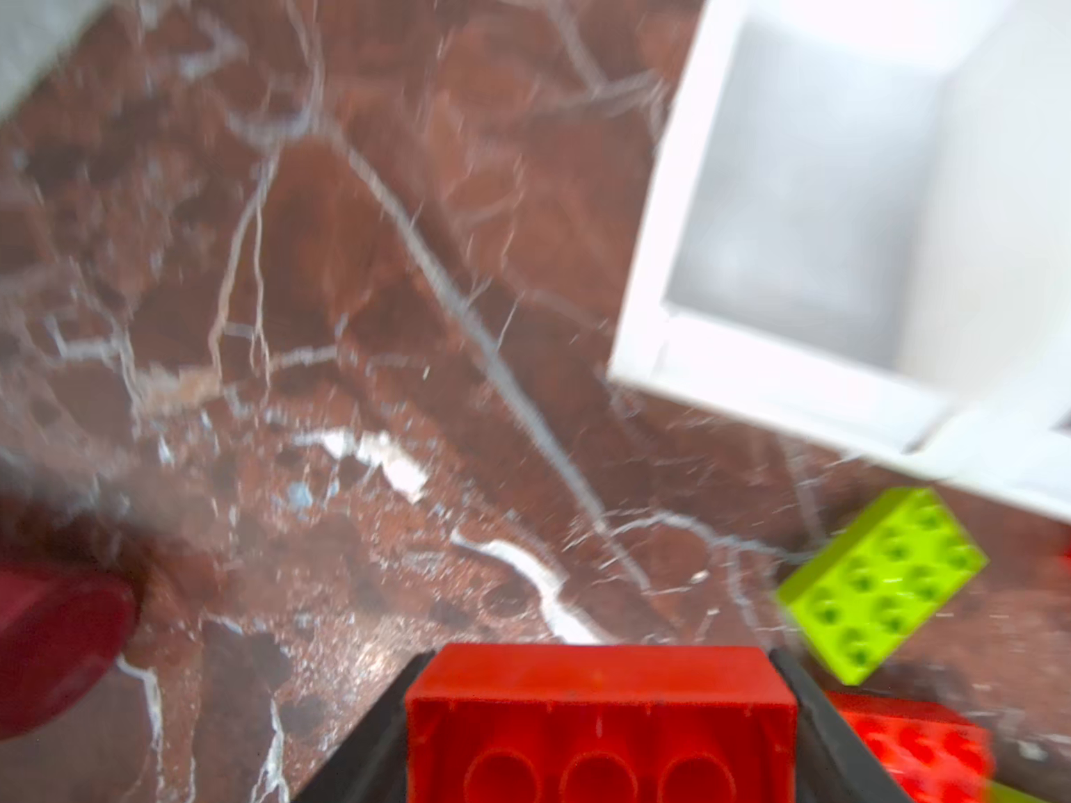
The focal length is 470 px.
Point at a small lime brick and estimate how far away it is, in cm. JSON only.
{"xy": [859, 598], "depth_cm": 16.3}
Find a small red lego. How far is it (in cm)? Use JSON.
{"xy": [929, 745], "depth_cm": 15.6}
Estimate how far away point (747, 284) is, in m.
0.195
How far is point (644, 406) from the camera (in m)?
0.190
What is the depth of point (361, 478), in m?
0.184
